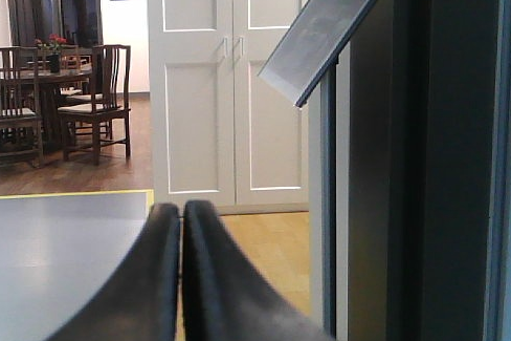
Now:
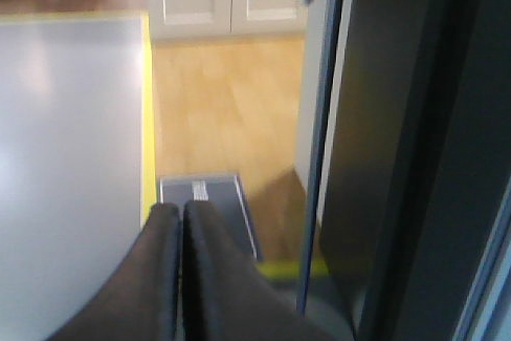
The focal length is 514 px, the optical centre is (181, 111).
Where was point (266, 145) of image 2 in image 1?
hidden
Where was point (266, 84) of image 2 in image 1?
[273, 255]
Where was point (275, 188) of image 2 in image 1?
out of view
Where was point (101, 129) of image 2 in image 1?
hidden
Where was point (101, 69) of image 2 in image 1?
[102, 240]
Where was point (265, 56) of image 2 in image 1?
[271, 228]
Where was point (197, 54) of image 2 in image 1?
hidden
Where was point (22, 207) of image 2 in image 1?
out of view
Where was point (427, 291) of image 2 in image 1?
[447, 313]
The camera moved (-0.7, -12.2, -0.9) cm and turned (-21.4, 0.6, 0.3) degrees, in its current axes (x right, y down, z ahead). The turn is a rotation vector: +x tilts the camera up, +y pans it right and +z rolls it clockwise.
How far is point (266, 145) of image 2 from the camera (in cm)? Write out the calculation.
Match in image 1: hidden, so can't triangulate
Depth ≈ 201.9 cm
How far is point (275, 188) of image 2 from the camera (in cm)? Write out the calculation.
Match in image 1: out of view, so can't triangulate
Depth ≈ 179.2 cm
